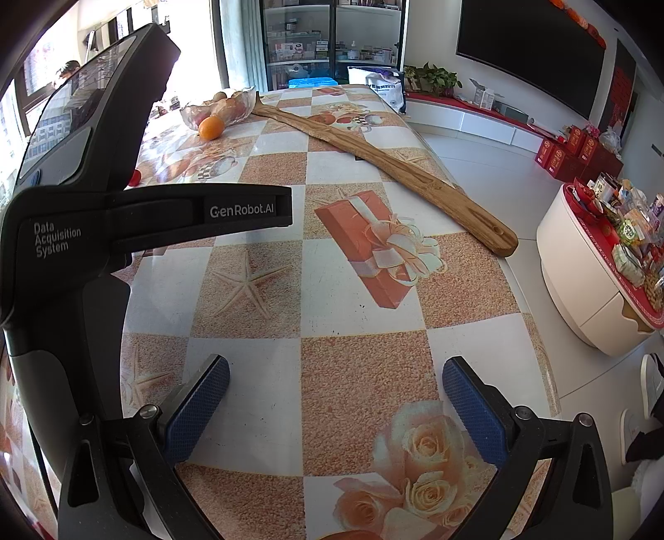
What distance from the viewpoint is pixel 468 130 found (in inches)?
61.06

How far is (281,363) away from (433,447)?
80mm

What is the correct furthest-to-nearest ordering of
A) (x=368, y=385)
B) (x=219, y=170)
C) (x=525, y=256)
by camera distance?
(x=525, y=256) → (x=219, y=170) → (x=368, y=385)

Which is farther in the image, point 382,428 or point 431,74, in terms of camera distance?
point 431,74

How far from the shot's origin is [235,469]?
8.3 centimetres

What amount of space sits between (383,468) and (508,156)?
2.32 meters

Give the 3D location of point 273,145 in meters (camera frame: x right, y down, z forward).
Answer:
(-0.068, -0.154, 0.250)

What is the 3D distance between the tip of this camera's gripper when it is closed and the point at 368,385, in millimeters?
27

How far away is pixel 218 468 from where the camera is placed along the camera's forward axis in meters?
0.08

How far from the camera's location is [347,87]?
434mm

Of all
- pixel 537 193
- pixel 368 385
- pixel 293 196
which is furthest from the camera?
pixel 537 193

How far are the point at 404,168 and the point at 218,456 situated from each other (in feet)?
0.76

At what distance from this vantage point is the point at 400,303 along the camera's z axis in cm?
13.2

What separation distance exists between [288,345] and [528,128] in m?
2.58

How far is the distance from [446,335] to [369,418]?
0.186 feet

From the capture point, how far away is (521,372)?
0.10 meters

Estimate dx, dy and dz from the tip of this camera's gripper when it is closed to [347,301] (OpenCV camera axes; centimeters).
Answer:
(0.6, -2.7, 0.5)

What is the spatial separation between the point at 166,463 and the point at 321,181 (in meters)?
0.21

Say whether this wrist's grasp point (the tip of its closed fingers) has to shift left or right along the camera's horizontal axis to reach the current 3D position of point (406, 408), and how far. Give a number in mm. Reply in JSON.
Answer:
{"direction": "right", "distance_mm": 31}

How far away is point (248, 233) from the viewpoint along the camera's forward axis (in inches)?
6.49

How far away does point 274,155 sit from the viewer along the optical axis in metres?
0.23

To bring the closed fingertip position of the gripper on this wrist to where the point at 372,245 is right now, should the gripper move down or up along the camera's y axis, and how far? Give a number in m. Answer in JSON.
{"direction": "up", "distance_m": 0.060}

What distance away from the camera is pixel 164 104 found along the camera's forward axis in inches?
31.15

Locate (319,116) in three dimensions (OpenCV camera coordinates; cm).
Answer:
(-2.2, -24.0, 31.0)

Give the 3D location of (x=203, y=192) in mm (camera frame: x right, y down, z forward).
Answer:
(-44, -31, 74)

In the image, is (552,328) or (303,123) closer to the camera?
(303,123)

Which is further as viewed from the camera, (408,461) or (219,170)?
(219,170)
